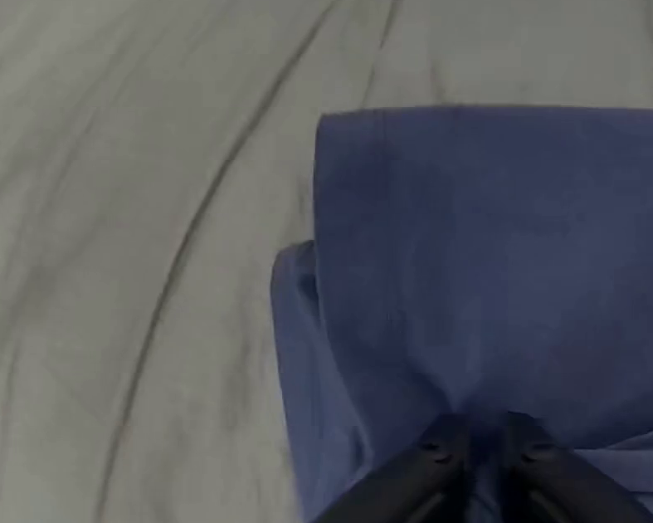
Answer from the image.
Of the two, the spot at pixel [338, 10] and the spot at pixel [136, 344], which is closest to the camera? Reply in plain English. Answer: The spot at pixel [136, 344] is nearer the lens.
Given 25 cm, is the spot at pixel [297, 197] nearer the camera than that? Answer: yes
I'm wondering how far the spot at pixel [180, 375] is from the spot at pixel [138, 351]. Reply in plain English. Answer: Approximately 1.6 cm.
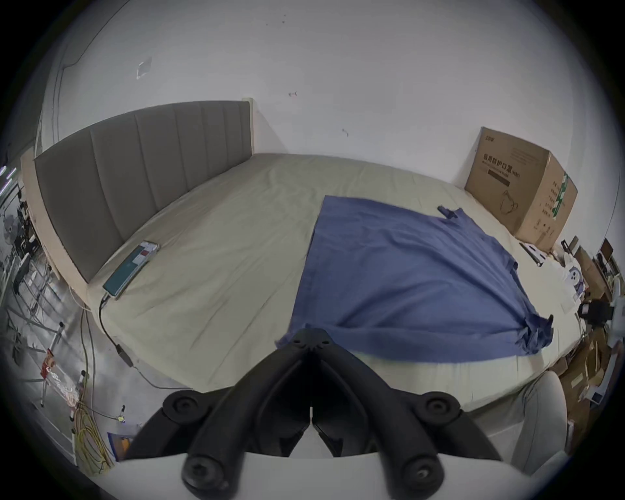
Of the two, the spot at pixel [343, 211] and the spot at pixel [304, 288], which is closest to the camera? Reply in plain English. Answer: The spot at pixel [304, 288] is nearer the lens.
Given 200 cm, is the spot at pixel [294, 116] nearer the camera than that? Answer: yes
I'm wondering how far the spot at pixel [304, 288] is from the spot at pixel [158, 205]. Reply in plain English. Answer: Approximately 55.8 cm.
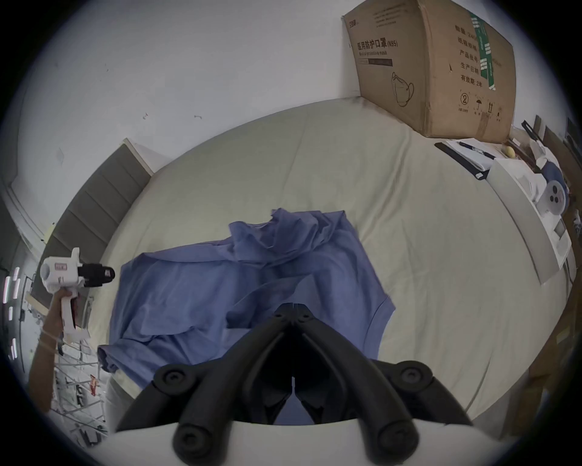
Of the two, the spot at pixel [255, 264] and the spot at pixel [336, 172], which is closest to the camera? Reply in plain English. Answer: The spot at pixel [255, 264] is nearer the lens.
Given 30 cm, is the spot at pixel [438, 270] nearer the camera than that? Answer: yes
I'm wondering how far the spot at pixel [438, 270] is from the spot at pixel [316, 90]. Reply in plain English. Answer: Approximately 96.7 cm.
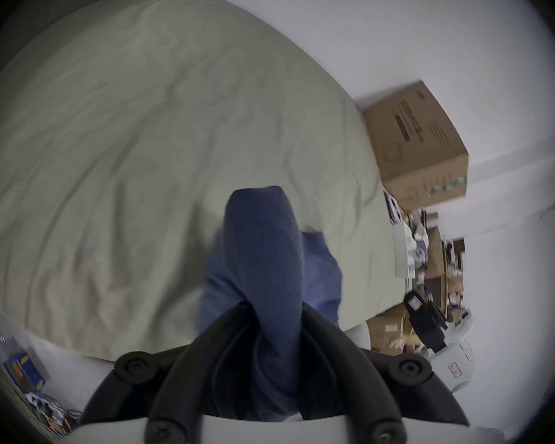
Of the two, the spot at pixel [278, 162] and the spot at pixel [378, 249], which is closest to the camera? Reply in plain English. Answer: The spot at pixel [278, 162] is nearer the lens.
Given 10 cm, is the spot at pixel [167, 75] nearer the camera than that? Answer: no
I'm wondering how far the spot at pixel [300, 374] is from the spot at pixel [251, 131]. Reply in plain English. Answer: Approximately 34.7 cm.
